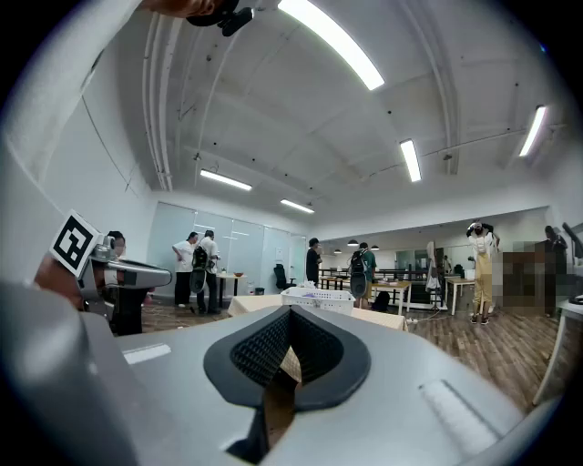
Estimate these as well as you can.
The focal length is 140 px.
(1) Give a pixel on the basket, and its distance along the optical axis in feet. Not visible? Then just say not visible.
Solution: (319, 298), 1.9 feet
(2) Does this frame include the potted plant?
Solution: Nope
